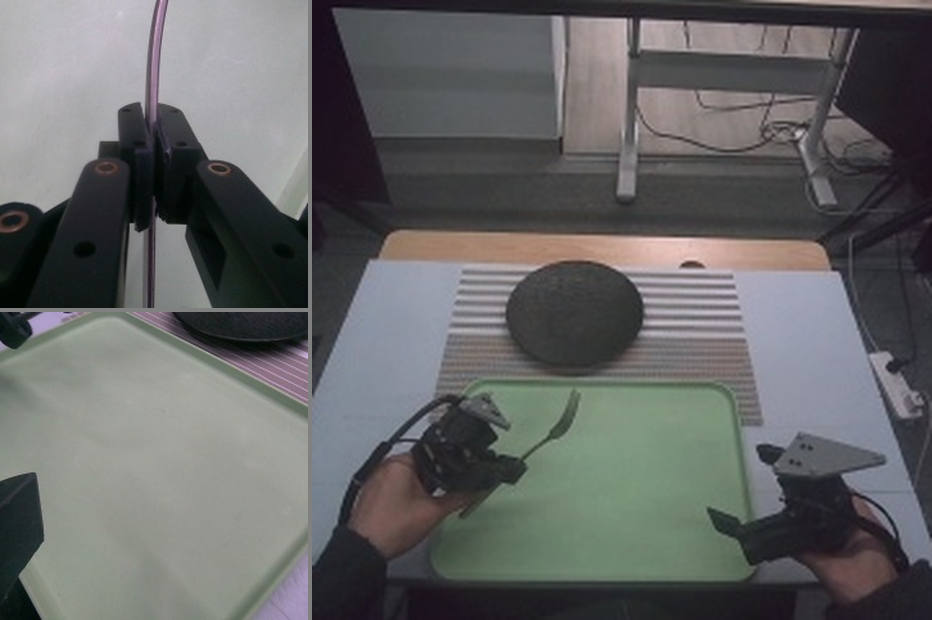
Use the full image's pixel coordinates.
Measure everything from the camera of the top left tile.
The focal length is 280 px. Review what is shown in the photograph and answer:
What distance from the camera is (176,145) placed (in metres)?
0.084

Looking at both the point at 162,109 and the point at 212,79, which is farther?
the point at 212,79

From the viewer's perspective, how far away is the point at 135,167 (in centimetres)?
8.3

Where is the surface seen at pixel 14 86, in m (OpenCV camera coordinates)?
(-0.080, -0.039, 0.153)

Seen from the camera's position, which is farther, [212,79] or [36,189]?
[212,79]

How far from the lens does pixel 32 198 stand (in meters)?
0.146

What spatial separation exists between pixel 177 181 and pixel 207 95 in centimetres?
11.1

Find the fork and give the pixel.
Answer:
(152, 77)

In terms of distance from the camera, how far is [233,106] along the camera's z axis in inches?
7.37

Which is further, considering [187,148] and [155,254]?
[155,254]

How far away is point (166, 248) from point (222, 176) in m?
0.095

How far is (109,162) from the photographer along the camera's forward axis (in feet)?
0.261

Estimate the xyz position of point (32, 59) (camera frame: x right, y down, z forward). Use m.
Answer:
(-0.072, -0.056, 0.158)

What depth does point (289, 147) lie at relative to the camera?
193 millimetres

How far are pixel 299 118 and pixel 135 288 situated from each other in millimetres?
153

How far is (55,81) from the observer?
0.160 meters

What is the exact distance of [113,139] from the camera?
0.163m

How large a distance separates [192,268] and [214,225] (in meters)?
0.104
